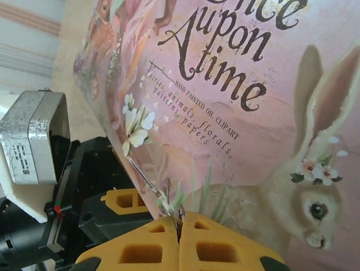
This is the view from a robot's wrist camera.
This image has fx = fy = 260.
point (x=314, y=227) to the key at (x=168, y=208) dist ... 2.3 inches.
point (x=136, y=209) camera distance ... 5.5 inches.
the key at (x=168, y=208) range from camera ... 4.5 inches.
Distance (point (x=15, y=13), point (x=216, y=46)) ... 26.0 inches.
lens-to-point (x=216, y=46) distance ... 4.2 inches.
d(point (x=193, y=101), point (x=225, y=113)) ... 0.7 inches.
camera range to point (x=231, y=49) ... 4.1 inches.
